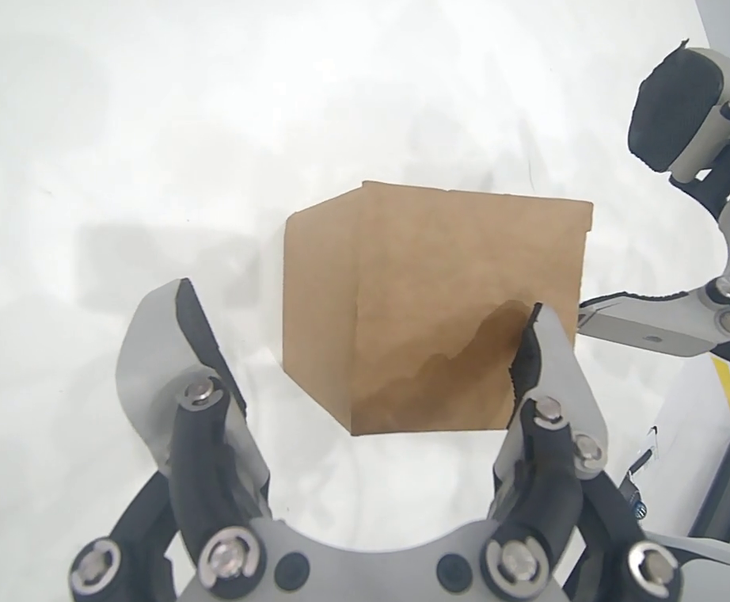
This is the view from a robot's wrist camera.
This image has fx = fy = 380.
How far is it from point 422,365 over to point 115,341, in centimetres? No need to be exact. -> 13 cm
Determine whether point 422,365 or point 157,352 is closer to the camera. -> point 157,352
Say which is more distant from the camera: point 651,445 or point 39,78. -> point 651,445
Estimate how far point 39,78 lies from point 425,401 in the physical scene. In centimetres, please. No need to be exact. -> 19 cm
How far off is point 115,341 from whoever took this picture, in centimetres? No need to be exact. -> 16 cm
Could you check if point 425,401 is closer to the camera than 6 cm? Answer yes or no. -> no
